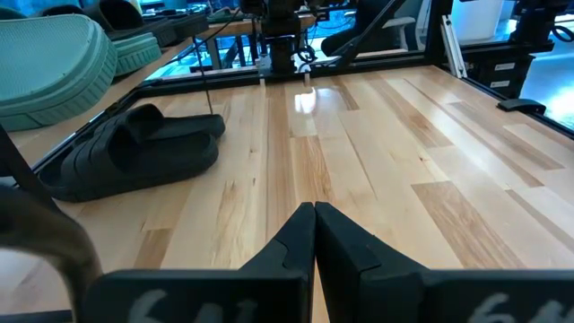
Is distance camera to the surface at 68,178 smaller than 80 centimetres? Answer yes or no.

Yes.

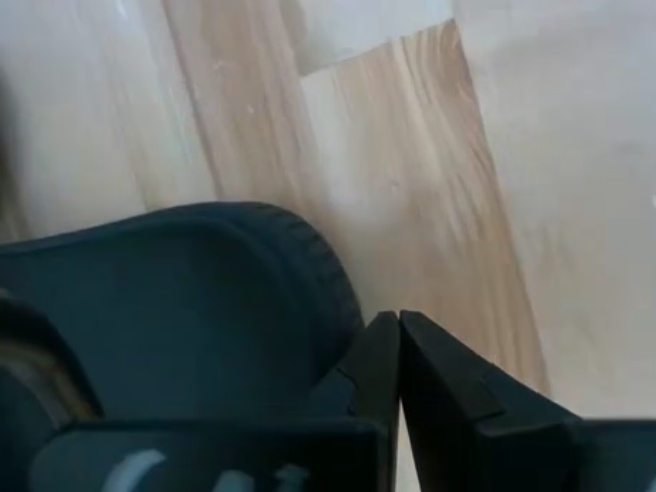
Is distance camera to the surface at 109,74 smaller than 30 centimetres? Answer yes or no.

Yes.

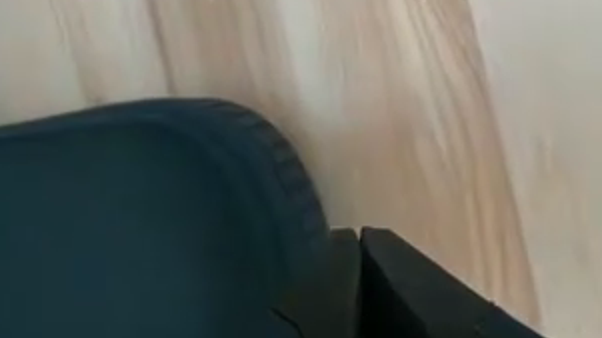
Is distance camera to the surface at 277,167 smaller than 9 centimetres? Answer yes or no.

No.

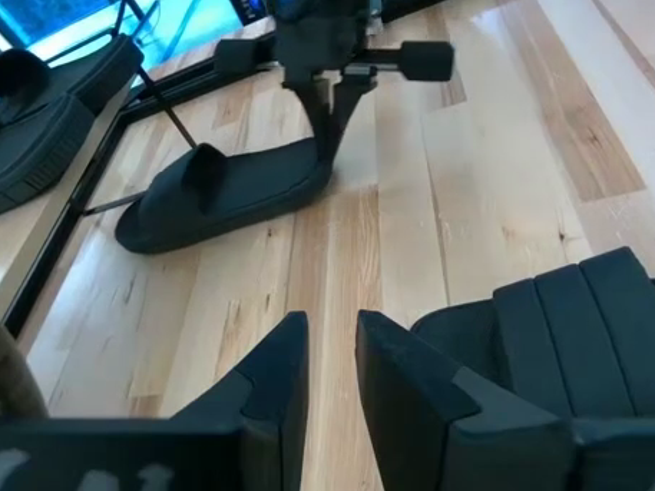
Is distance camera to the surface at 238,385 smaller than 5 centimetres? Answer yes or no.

No.

